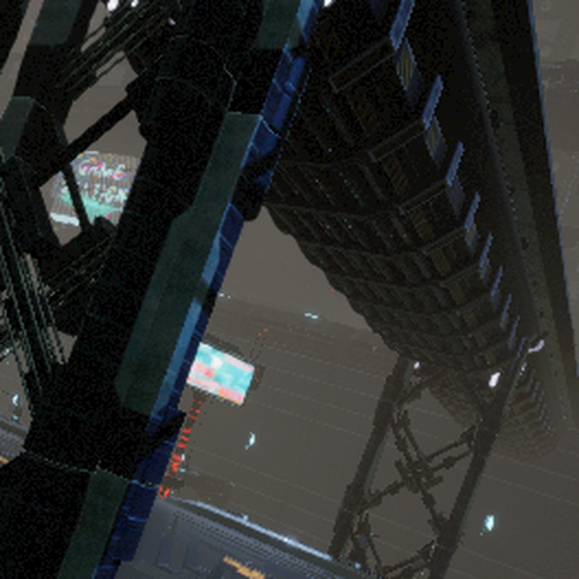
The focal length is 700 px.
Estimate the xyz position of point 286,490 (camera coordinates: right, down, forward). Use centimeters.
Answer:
(-14, 950, 3207)

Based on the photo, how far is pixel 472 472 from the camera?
16603mm

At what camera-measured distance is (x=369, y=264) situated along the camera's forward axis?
12.3 m

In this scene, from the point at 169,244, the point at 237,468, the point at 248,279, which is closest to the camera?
the point at 169,244

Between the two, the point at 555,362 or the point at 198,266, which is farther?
the point at 555,362

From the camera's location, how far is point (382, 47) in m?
7.44

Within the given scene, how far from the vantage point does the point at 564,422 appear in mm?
26665

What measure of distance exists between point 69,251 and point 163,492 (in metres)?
16.1

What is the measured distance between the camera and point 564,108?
1414 inches

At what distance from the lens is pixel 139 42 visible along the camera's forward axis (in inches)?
289

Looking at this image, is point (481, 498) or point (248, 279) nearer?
point (481, 498)

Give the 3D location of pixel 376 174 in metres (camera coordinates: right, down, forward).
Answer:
(1.02, -1.30, 9.32)

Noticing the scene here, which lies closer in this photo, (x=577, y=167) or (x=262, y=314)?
(x=262, y=314)

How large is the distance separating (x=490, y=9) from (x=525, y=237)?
5759 millimetres

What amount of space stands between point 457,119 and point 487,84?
2.81 ft

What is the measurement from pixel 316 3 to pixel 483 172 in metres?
5.23

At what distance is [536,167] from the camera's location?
11.7 metres

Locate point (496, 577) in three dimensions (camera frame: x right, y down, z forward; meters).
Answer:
(8.35, 11.60, 27.24)

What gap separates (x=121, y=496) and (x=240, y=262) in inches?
1882

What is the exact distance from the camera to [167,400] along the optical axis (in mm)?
5437

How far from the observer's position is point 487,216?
11947 millimetres

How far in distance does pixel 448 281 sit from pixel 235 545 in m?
24.2

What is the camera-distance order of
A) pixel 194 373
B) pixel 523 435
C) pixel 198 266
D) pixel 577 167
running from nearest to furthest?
pixel 198 266
pixel 194 373
pixel 523 435
pixel 577 167
